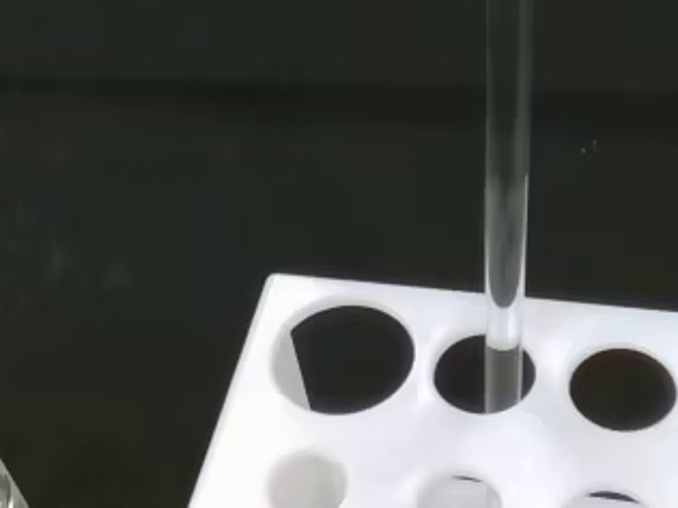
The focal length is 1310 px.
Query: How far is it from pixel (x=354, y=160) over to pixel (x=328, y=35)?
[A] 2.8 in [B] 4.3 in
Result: [A]
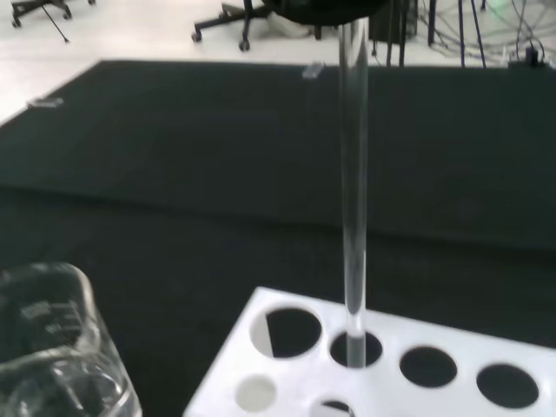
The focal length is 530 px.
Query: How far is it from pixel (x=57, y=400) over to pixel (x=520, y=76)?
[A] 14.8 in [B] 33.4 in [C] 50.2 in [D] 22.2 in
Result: [D]
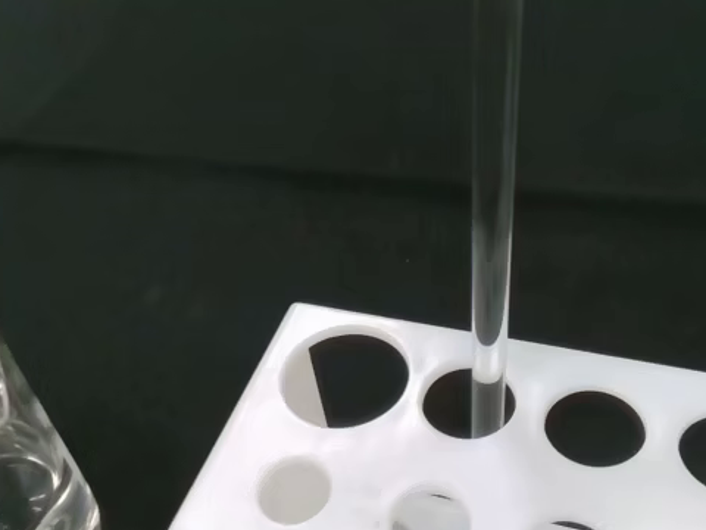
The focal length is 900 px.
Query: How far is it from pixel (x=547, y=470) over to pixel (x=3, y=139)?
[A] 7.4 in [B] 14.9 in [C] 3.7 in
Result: [B]
